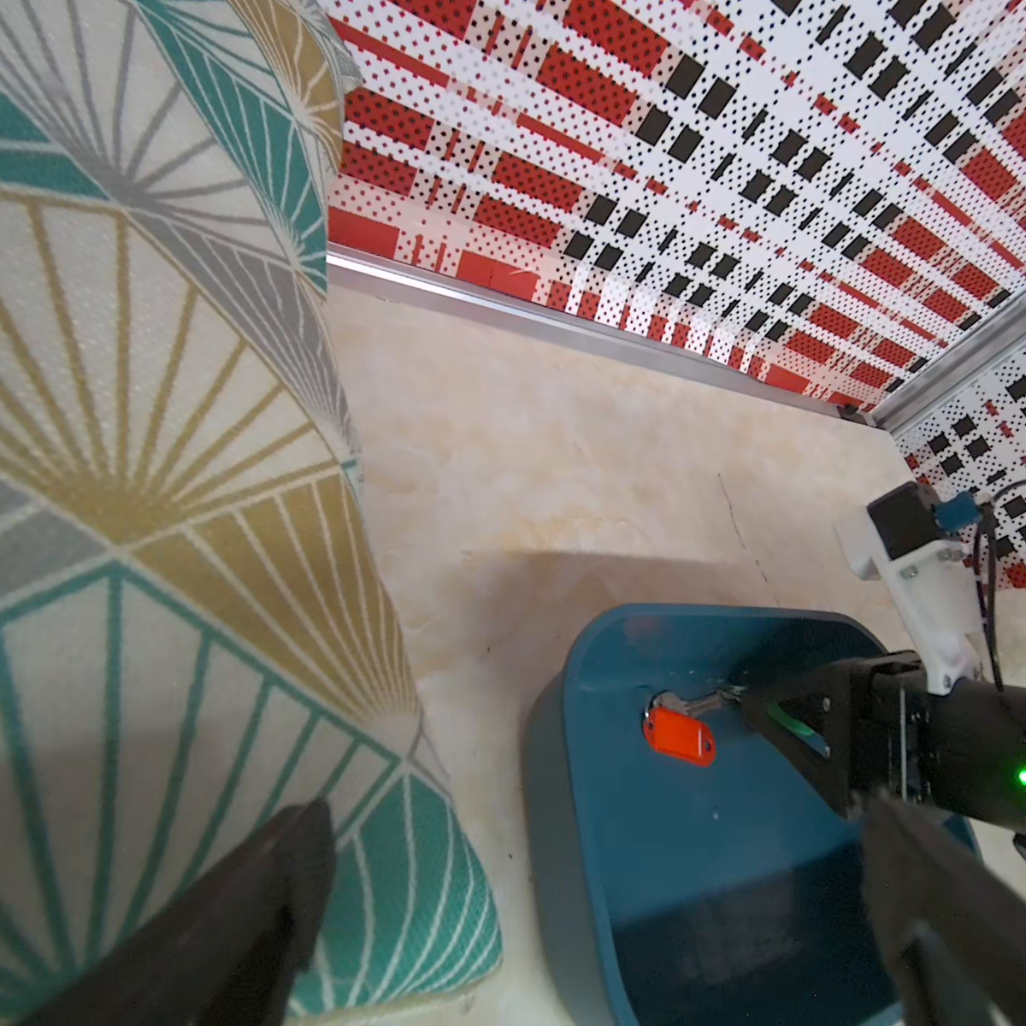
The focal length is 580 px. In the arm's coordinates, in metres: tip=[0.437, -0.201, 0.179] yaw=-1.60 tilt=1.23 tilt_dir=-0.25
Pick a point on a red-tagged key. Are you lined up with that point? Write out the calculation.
Red-tagged key: at (673, 732)
Where the gripper would land if it went straight down: (437, 897)
Error right in the image ~ 0.148 m
Error up in the image ~ 0.093 m
Image right, in the arm's axes = (cos(yaw), sin(yaw)) = (cos(-1.60), sin(-1.60)) = (-0.029, -1.000)
Image up, in the arm's axes = (-sin(yaw), cos(yaw)) = (1.000, -0.029)
Move = error right * image right + error up * image up = 0.148 * (-0.029, -1.000) + 0.093 * (1.000, -0.029) = (0.089, -0.151) m
Target = tip + move = (0.437, -0.201) + (0.089, -0.151) = (0.526, -0.352) m
Distance to move = sqrt(0.089**2 + (-0.151)**2) = 0.175 m
Lined up (within 0.02 m)? 0.175 >= 0.02, so no
